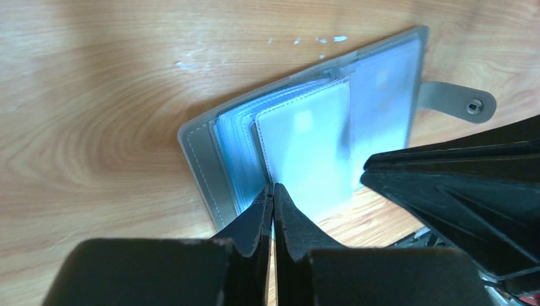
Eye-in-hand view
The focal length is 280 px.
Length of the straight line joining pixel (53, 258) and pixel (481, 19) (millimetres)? 294 mm
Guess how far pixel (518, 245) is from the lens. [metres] 0.121 m
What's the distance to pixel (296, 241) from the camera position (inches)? 2.9 in
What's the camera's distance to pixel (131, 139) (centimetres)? 10.7 cm
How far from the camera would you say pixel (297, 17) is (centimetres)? 12.1 cm
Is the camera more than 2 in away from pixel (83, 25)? Yes
